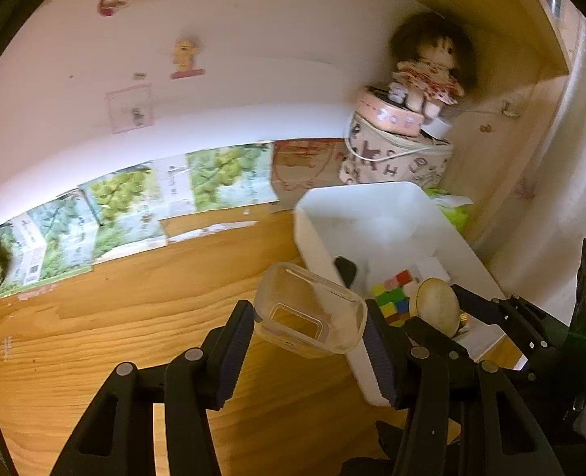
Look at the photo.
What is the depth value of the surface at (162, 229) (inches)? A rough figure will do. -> Approximately 15 inches.
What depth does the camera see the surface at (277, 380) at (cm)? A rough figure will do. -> I'd say 26 centimetres.
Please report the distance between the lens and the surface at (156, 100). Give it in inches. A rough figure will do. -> Roughly 11 inches from the viewpoint.
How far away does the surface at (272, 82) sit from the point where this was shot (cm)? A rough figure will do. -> It's 34 centimetres away.
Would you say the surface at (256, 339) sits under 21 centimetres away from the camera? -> no
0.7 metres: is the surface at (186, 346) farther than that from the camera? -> no
